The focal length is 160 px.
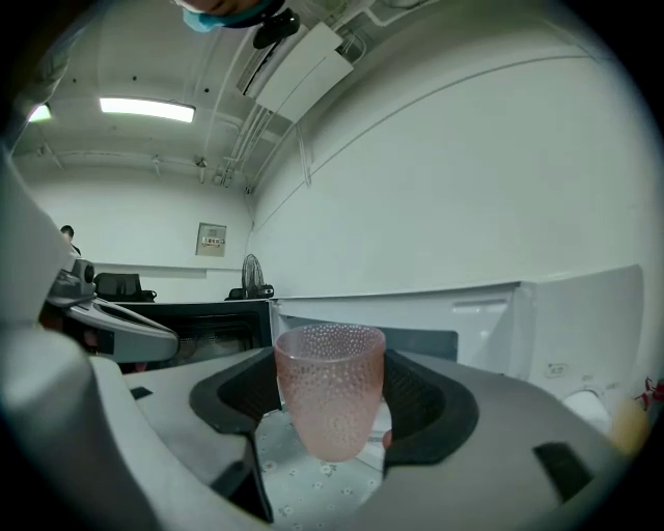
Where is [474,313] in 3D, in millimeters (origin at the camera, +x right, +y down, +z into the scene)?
(96, 29, 81)

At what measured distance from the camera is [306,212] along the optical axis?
139.2 cm

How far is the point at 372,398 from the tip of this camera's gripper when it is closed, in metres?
0.050

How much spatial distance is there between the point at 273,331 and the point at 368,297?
217 mm

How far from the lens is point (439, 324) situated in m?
0.098

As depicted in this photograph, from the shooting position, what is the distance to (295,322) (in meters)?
0.302

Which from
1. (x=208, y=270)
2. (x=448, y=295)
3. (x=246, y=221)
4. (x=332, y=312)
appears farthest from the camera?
(x=246, y=221)

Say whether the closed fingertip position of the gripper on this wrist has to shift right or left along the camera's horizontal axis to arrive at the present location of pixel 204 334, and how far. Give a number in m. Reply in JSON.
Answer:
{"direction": "left", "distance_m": 0.210}

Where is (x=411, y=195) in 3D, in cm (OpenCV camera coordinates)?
(41.3, -38.6, 71.5)

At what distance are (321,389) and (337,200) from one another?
1192 mm

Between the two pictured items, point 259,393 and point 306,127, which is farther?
point 306,127

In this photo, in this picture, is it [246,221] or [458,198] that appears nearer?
[458,198]

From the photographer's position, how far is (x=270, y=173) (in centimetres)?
217.1

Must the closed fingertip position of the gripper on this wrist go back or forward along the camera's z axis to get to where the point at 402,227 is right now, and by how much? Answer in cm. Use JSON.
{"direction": "forward", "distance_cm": 64.7}

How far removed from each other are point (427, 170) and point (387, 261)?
527mm

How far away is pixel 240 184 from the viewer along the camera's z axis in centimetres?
246.8

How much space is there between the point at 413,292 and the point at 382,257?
0.758m

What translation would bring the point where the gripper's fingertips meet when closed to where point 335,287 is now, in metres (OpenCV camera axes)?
(0.036, 0.071, 0.977)

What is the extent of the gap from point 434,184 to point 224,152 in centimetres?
287.6

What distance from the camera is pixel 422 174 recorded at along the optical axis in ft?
2.180

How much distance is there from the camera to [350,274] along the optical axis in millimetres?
994

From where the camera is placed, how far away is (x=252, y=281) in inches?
53.83

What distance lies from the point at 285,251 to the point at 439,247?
4.653 ft

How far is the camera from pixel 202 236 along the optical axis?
207.5 cm

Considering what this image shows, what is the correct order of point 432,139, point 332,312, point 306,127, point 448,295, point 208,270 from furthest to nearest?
point 208,270 → point 306,127 → point 432,139 → point 332,312 → point 448,295

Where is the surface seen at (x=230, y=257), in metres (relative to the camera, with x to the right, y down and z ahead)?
(-1.690, -0.208, 2.369)

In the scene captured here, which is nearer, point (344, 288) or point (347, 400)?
point (347, 400)
